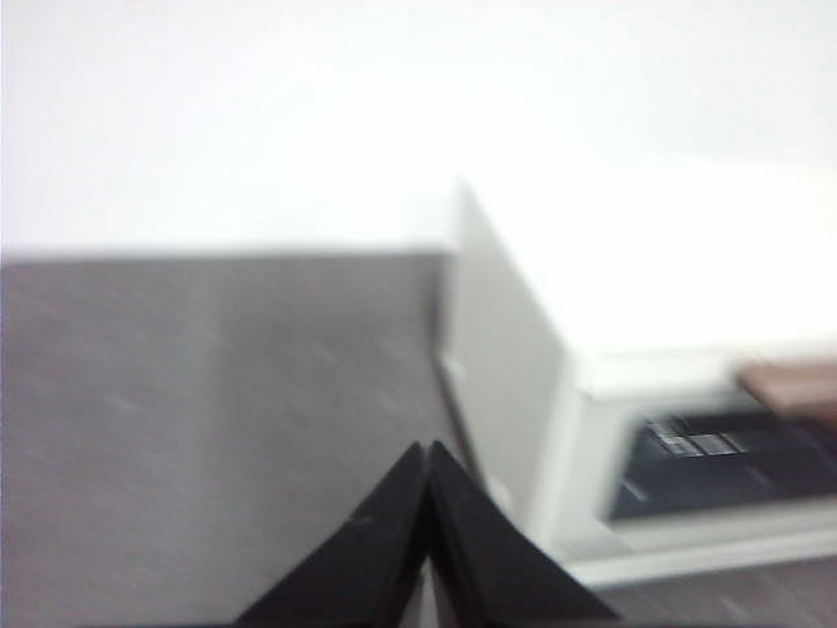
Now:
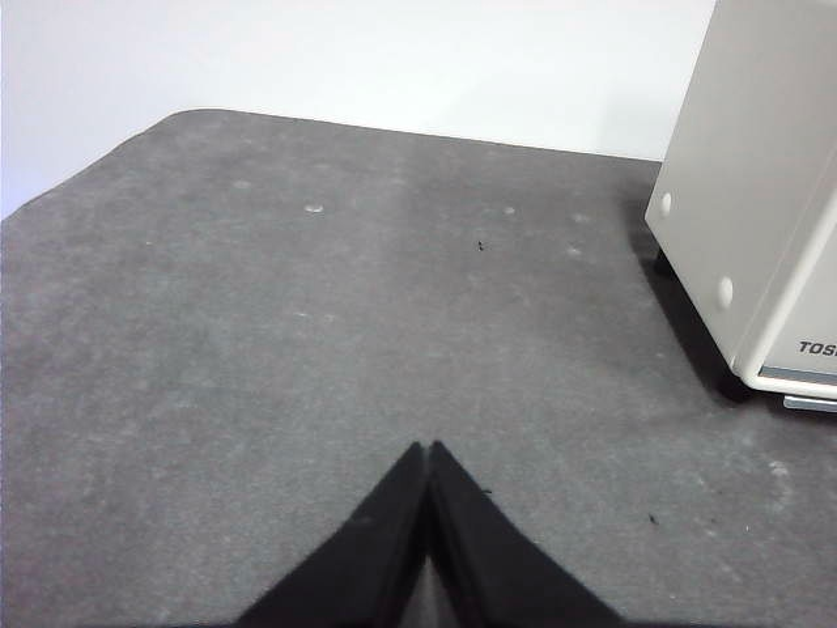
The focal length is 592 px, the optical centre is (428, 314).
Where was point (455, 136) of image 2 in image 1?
[263, 247]
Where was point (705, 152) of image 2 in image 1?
[464, 330]
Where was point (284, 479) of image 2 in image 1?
out of view
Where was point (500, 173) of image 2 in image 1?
[310, 291]
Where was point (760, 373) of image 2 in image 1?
hidden
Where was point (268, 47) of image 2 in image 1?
[39, 193]
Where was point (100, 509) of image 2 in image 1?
out of view
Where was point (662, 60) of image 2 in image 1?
[446, 159]
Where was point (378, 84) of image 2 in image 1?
[170, 212]
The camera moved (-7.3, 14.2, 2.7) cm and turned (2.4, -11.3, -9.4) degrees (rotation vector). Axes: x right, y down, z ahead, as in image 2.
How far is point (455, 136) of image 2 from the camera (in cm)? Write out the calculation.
Match in image 1: (263, 247)
Lens distortion: small
Without the rotation = (263, 247) rotated by (-2.4, 11.3, 9.4) degrees = (394, 258)
Shift in y = 258 - 136 = 122 px
Pixels from centre = 258 - 314 = -56 px
Depth = (focal length × move down - pixels from centre × move ahead) / shift = (592 × 14.2 - (-56) × 2.7) / 122 = (8406.4 - (-151.2)) / 122 = 8557.6 / 122 = 70.1 cm
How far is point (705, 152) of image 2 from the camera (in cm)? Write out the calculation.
Match in image 1: (464, 330)
Lens distortion: small
Without the rotation = (464, 330) rotated by (-2.4, 11.3, 9.4) degrees = (579, 371)
Shift in y = 371 - 152 = 219 px
Pixels from centre = 371 - 314 = 57 px
Depth = (focal length × move down - pixels from centre × move ahead) / shift = (592 × 14.2 - 57 × 2.7) / 219 = (8406.4 - 153.9) / 219 = 8252.5 / 219 = 37.7 cm
